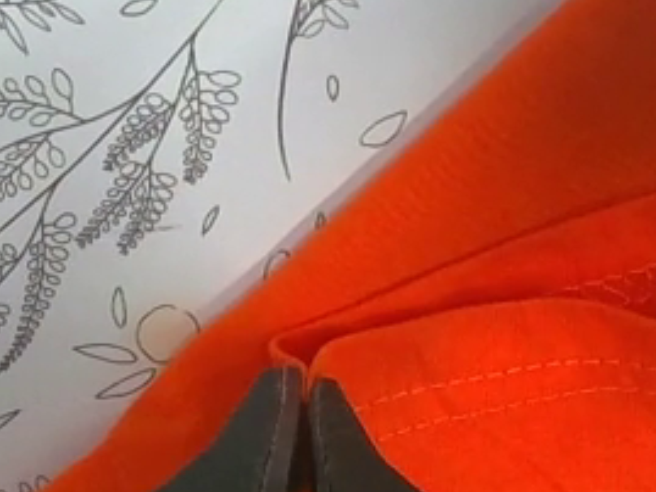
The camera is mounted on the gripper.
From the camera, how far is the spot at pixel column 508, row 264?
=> Roughly 16.2 cm.
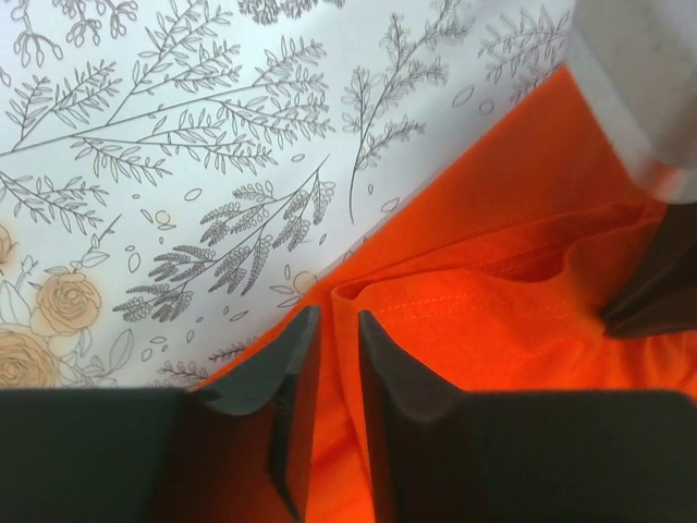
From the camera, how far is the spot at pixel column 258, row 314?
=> Roughly 19.1 cm.
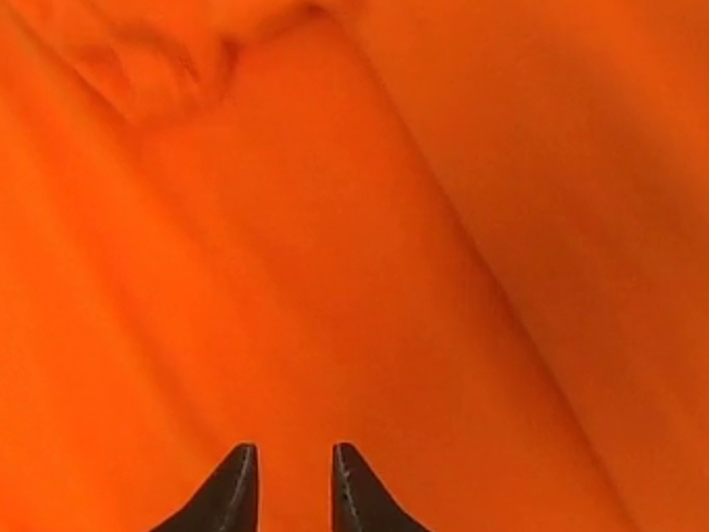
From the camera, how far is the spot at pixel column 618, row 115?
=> Roughly 21.5 cm.
